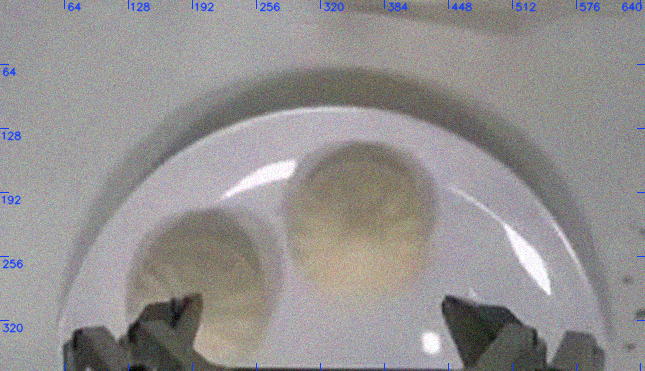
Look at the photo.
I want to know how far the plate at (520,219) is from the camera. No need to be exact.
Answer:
around 368 millimetres
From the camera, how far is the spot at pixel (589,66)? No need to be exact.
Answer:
around 390 millimetres
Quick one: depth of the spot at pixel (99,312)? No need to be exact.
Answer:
around 356 millimetres
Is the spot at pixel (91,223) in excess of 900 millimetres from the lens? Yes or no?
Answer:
no
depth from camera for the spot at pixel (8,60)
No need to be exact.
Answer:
around 374 millimetres
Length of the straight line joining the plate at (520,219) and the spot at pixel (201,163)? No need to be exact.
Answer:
around 185 millimetres
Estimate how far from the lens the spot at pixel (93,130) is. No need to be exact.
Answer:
around 377 millimetres
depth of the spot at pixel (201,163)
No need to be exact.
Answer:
around 354 millimetres
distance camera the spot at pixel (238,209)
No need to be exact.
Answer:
around 369 millimetres
